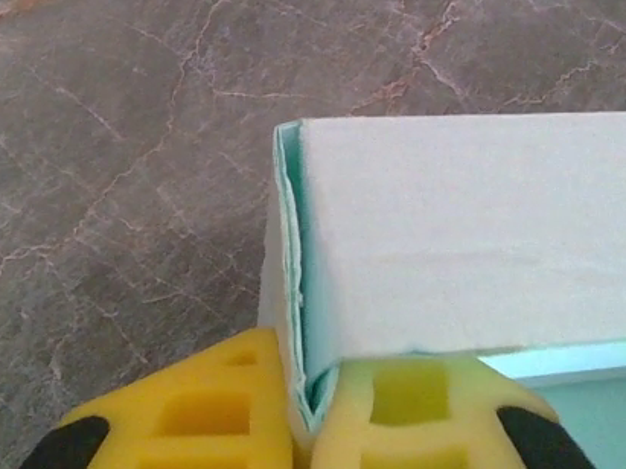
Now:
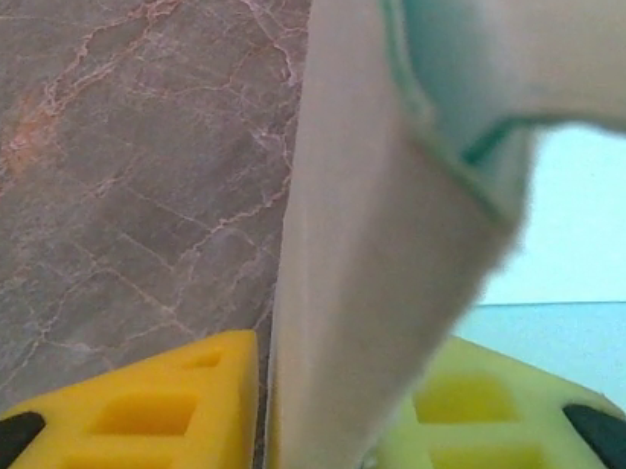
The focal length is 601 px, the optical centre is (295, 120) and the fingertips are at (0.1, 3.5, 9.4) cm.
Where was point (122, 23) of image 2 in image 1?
[370, 103]
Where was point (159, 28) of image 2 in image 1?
[396, 108]
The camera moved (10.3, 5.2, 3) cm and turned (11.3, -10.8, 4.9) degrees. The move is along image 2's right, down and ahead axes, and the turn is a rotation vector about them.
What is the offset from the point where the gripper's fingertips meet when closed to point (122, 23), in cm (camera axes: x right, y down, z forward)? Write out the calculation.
Match in image 1: (370, 103)
Lens distortion: small
Without the rotation = (370, 103) rotated by (-11.3, 10.8, -4.9) degrees = (495, 213)
Disparity in x = 495 - 122 = 373 px
Pixels from centre = 495 - 295 = 200 px
Depth = (focal length · move right - pixels from centre · move ahead) / disparity = (601 · 10.3 - 200 · 3) / 373 = (6190.3 - 600) / 373 = 5590.3 / 373 = 15.0 cm
Right of the camera = (x - centre x) · depth / focal length = (122 - 295) · 15.0 / 601 = -4.3 cm
Down from the camera = (y - centre y) · depth / focal length = (23 - 120) · 15.0 / 601 = -2.4 cm
Offset = (right, down, depth) - fingertips = (-4.3, -2.4, 15.0) - (0.1, 3.5, 9.4) = (-4.4, -5.9, 5.6) cm
Between the fingers? no
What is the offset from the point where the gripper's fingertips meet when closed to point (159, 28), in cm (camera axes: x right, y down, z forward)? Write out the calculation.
Match in image 1: (396, 108)
Lens distortion: small
Without the rotation = (396, 108) rotated by (-11.3, 10.8, -4.9) degrees = (524, 216)
Disparity in x = 524 - 159 = 365 px
Pixels from centre = 524 - 295 = 229 px
Depth = (focal length · move right - pixels from centre · move ahead) / disparity = (601 · 10.3 - 229 · 3) / 365 = (6190.3 - 687) / 365 = 5503.3 / 365 = 15.1 cm
Right of the camera = (x - centre x) · depth / focal length = (159 - 295) · 15.1 / 601 = -3.4 cm
Down from the camera = (y - centre y) · depth / focal length = (28 - 120) · 15.1 / 601 = -2.3 cm
Offset = (right, down, depth) - fingertips = (-3.4, -2.3, 15.1) - (0.1, 3.5, 9.4) = (-3.5, -5.8, 5.7) cm
Between the fingers? no
